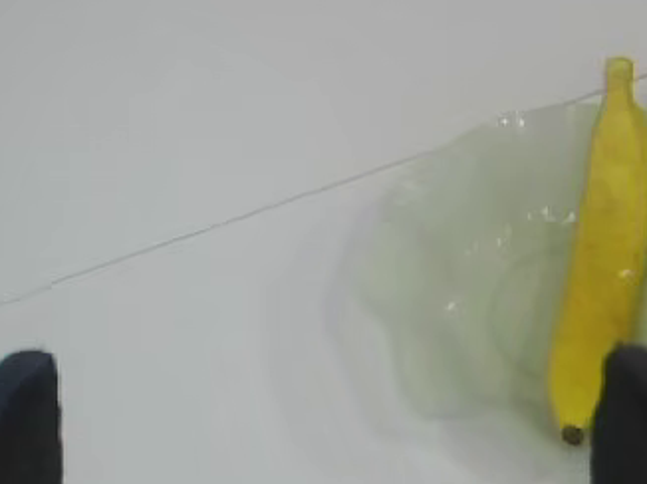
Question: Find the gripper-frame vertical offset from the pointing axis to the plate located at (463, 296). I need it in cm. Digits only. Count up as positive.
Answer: -19.7

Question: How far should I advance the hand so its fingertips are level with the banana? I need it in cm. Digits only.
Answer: 36.5

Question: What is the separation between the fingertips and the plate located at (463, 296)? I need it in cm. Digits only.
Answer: 44.3

